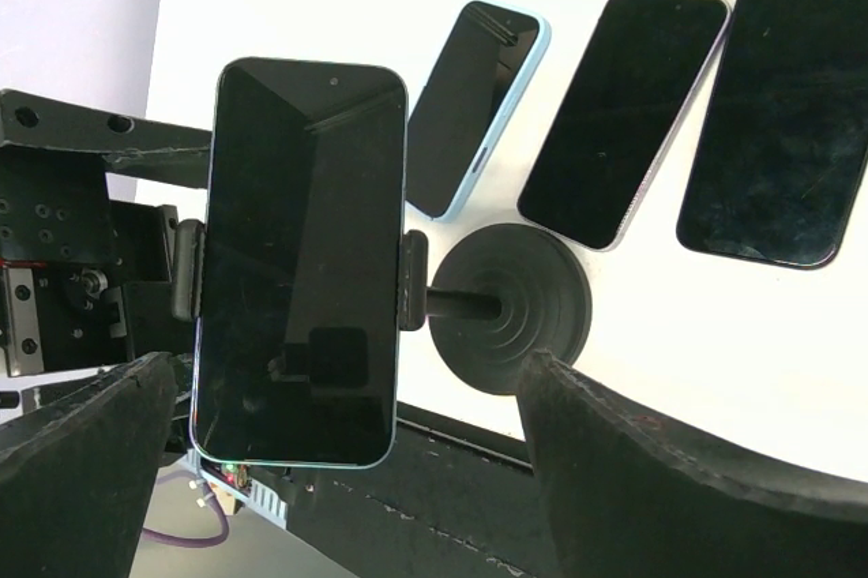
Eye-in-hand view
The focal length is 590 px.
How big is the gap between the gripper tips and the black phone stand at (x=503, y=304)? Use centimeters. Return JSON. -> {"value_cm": 25.4}
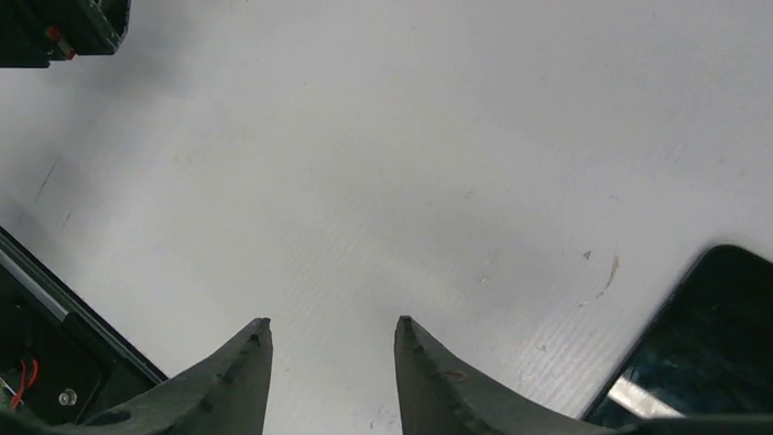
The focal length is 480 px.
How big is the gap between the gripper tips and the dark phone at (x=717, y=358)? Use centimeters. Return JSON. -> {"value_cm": 23.7}
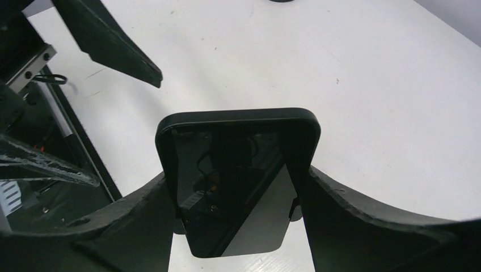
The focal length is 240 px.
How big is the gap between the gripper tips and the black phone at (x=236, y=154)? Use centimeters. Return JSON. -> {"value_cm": 4.3}
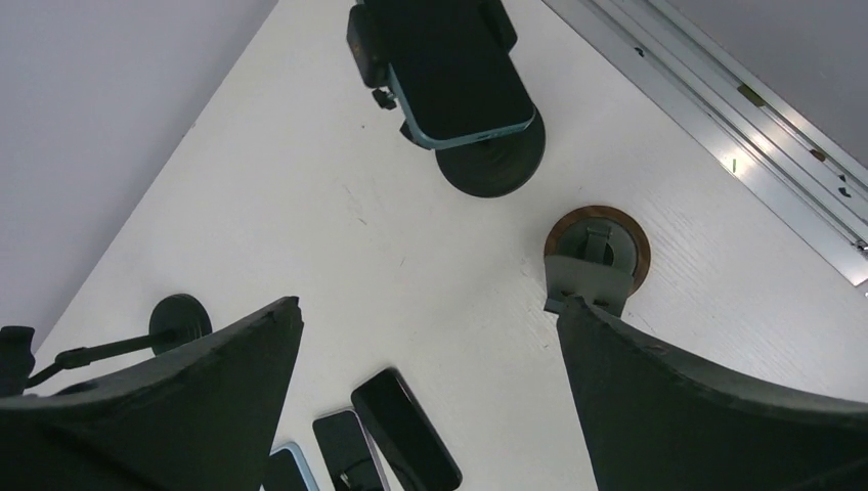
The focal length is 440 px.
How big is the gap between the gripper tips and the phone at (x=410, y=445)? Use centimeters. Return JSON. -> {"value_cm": 39.7}
